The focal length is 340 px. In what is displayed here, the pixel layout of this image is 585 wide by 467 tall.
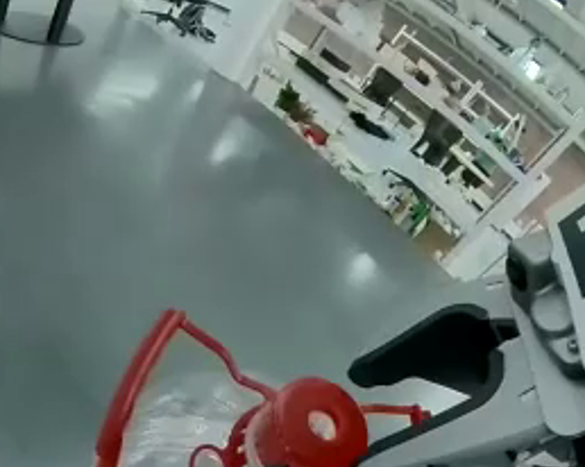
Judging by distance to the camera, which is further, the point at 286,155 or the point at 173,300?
the point at 286,155

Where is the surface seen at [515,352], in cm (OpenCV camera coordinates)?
(9.6, 4.9, 12.0)

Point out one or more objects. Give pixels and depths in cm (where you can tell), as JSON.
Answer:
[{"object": "jug", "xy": [187, 422]}, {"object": "red cap", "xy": [309, 427], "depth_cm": 17.5}]

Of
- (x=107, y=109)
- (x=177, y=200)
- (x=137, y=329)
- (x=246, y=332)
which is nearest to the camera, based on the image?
(x=137, y=329)

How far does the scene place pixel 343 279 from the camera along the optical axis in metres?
1.338

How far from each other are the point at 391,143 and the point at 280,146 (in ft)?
2.831

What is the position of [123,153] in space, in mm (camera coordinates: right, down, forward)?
(-609, -300, 1231)

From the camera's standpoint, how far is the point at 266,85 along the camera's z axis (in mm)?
2849

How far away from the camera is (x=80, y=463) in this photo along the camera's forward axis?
0.471 meters

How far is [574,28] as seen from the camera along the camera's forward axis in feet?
4.464

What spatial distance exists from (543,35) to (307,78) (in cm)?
166.9

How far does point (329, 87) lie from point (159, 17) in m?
3.076

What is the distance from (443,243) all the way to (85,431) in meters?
2.142

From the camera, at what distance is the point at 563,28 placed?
1476mm

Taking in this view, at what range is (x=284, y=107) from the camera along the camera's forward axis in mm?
2761

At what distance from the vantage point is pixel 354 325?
3.792ft

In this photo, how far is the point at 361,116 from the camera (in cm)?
220.7

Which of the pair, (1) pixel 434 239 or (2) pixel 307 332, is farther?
(1) pixel 434 239
